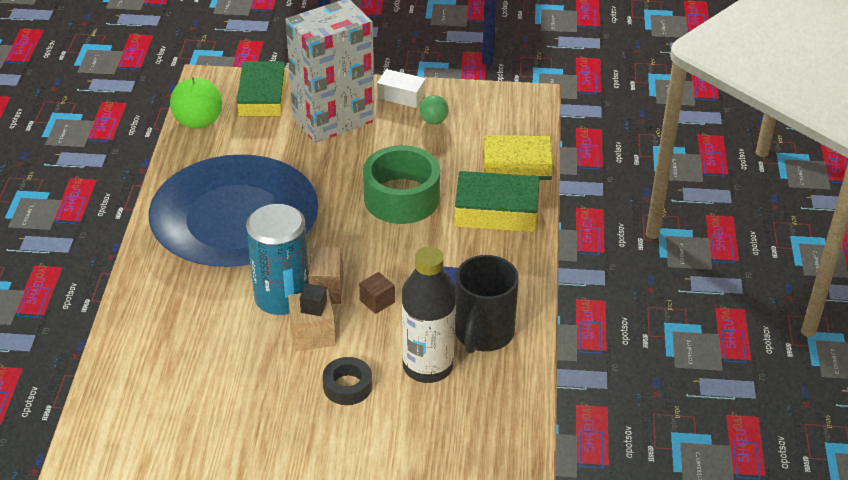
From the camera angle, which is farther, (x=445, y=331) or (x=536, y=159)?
(x=536, y=159)

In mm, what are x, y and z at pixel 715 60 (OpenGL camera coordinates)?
(526, 324, -2493)

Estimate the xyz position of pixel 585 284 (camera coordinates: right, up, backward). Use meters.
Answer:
(0.319, -0.088, -2.724)

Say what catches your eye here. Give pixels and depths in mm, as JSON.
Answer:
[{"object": "block", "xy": [313, 299], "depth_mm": 1528}, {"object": "sponge", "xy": [261, 89], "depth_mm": 1879}]

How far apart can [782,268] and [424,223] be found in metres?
1.263

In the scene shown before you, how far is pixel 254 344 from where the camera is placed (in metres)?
1.572

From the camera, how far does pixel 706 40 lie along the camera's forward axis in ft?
8.330

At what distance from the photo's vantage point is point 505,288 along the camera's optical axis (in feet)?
5.175

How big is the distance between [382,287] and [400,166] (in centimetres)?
22.9

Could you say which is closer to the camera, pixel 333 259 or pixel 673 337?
pixel 333 259

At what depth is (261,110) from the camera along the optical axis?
187.1 centimetres

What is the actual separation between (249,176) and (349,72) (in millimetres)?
187

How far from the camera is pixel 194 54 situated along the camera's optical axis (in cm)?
328.4

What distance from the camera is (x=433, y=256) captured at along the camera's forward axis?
1.438m

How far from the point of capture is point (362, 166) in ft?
5.918

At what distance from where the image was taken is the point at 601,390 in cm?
252.3

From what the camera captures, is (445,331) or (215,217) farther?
(215,217)

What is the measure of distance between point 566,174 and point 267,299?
4.859 feet
